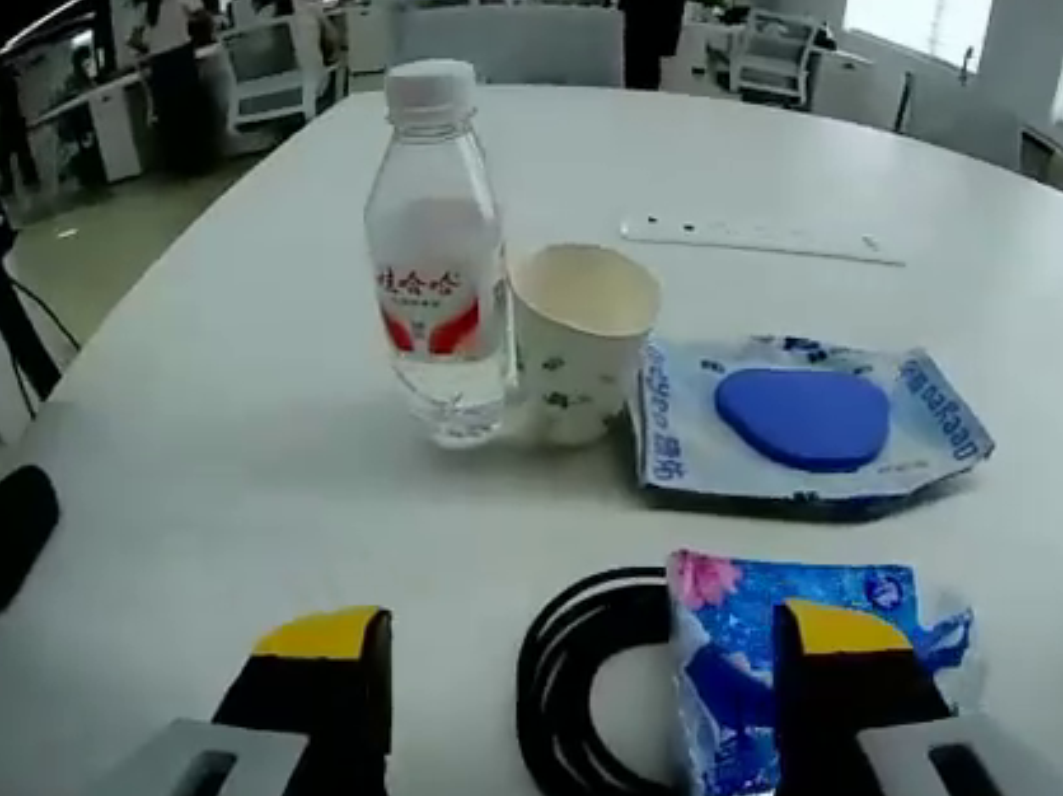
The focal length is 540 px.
If I tell someone standing where the camera is to look right of the cup to find the blue lid, is that correct advice?
yes
If a caption for this image read 'the cup is on the left, the blue lid is on the right', would the caption contain an error?
no
